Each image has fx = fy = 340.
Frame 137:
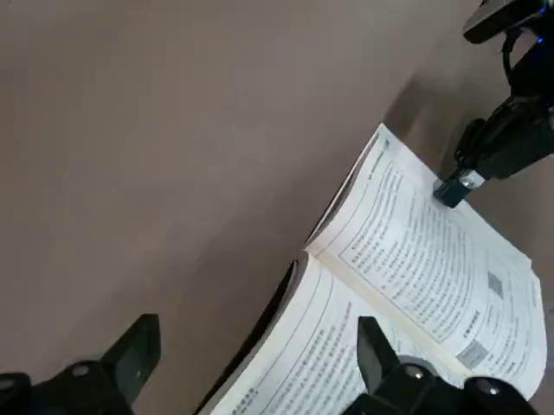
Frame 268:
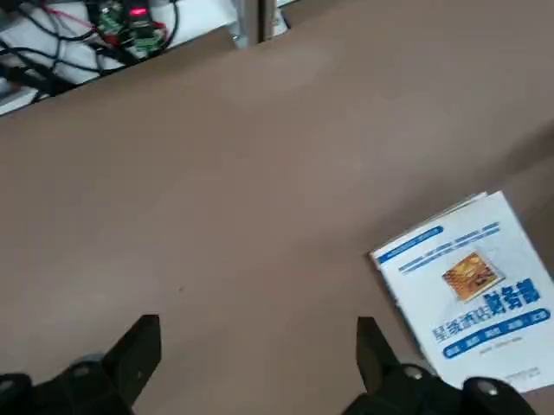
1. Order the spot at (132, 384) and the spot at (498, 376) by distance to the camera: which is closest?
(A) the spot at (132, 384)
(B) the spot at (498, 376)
A
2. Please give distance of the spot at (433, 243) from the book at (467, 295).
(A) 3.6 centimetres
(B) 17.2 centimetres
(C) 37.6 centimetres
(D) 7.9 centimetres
D
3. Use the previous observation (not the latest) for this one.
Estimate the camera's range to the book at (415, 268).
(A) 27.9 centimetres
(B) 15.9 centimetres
A
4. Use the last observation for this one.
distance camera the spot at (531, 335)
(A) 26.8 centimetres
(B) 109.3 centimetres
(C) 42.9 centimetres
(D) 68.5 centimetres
C
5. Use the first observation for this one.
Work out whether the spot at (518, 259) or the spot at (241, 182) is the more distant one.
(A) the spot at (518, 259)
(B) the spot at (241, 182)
A
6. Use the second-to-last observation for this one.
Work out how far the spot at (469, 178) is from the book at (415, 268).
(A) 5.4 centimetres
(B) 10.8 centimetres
B
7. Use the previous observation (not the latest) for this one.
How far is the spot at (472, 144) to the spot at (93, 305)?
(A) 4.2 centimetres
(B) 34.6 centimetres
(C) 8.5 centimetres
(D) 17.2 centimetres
B
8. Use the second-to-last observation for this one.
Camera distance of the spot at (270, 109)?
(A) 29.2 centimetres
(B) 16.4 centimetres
A
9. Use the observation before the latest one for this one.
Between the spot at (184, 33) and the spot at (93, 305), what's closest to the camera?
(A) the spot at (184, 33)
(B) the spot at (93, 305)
B
